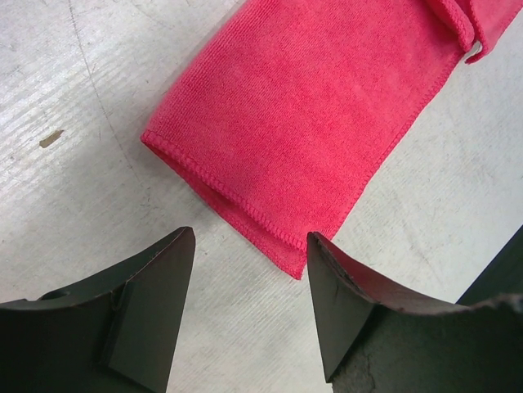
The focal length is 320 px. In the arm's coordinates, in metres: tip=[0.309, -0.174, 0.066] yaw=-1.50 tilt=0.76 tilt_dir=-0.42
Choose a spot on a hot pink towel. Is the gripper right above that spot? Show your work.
Hot pink towel: at (279, 123)
Spot straight below the gripper: (218, 211)
Error right in the image ≈ 0.038 m
Error up in the image ≈ 0.051 m
Image right, in the arm's axes = (cos(yaw), sin(yaw)) = (cos(-1.50), sin(-1.50)) = (0.071, -0.997)
Image up, in the arm's axes = (-sin(yaw), cos(yaw)) = (0.997, 0.071)
Move = error right · image right + error up · image up = 0.038 · (0.071, -0.997) + 0.051 · (0.997, 0.071) = (0.054, -0.034) m
Goal = tip + move = (0.309, -0.174) + (0.054, -0.034) = (0.363, -0.208) m
Distance to move = √(0.054² + (-0.034)²) = 0.064 m
Lined up (within 0.02 m)? 0.064 ≥ 0.02, so no
